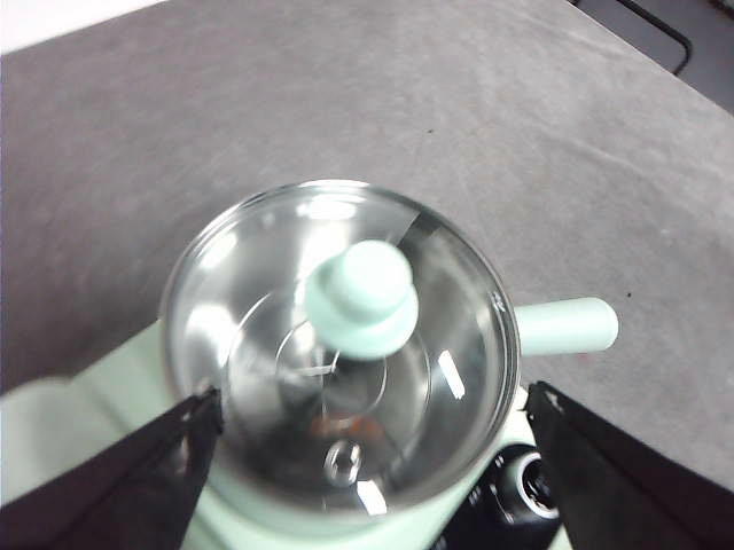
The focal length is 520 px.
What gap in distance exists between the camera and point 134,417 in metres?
0.269

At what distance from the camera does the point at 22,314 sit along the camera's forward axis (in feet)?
1.118

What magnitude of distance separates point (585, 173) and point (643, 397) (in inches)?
9.46

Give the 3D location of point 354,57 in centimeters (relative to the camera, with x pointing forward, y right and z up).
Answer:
(55.7, -2.2, 23.3)

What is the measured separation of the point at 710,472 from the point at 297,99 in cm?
47.3

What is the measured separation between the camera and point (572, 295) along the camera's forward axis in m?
0.457

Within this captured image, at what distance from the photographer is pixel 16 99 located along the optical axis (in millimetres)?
429

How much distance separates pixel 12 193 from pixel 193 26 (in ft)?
0.814

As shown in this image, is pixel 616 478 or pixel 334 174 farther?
pixel 334 174

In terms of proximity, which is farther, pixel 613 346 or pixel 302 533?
pixel 613 346

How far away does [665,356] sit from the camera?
1.456 feet

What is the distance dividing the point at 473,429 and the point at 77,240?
31.2 centimetres

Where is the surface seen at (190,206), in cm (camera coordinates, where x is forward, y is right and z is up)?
(41.4, -14.6, 5.5)

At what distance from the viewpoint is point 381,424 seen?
9.07 inches

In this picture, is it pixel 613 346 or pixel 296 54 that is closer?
pixel 613 346

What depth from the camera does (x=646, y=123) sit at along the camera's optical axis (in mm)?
615

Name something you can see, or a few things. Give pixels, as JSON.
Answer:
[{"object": "lid", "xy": [265, 297]}]

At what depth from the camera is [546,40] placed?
0.660m
